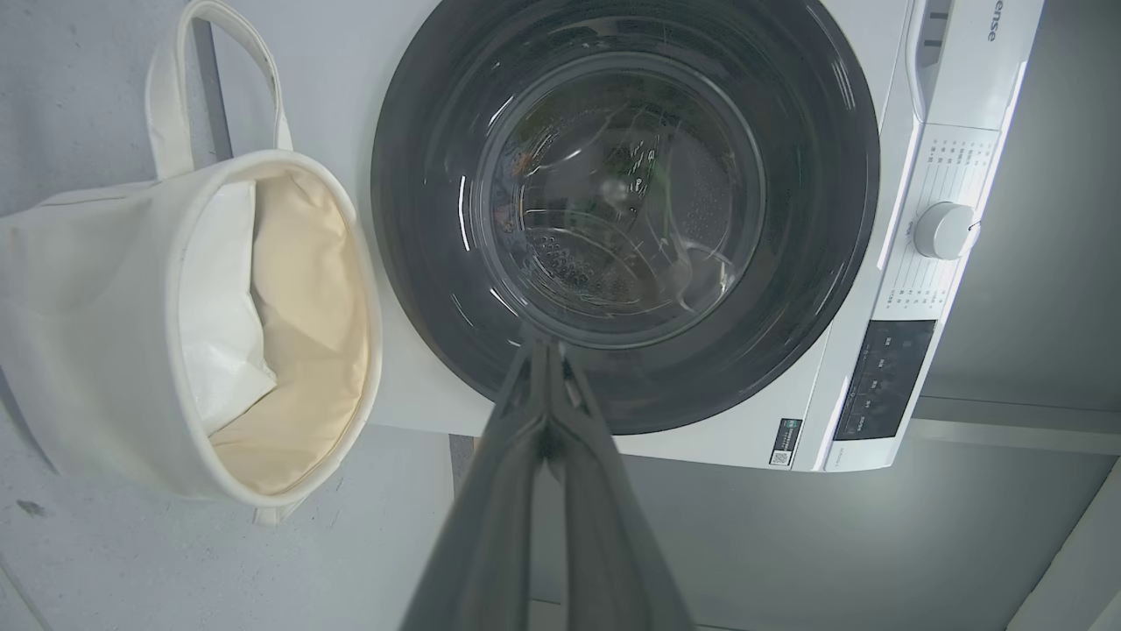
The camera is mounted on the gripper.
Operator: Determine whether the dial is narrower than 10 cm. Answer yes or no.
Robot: Yes.
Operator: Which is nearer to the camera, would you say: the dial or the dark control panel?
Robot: dial
